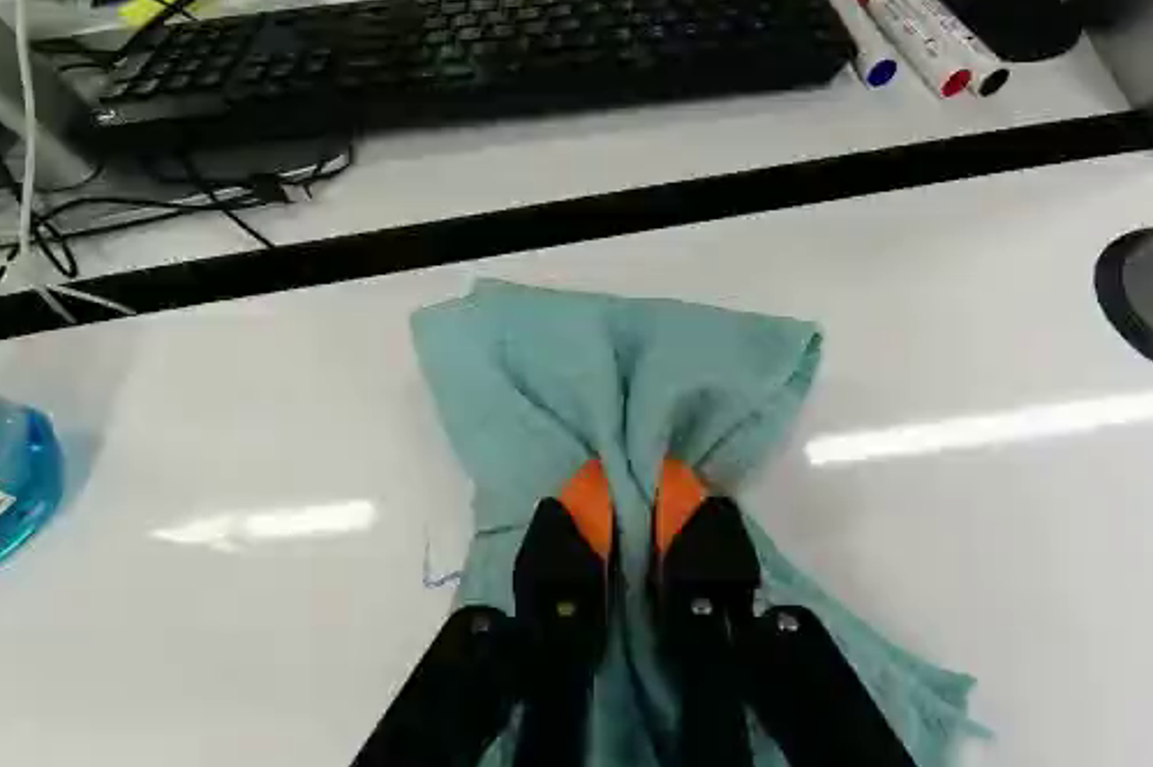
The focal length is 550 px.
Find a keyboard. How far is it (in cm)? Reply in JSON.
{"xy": [754, 26], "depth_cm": 31.2}
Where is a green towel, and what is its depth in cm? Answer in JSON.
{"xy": [548, 380], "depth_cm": 17.8}
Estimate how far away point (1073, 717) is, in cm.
17.5
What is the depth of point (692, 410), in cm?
17.0
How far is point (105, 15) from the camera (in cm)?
38.6
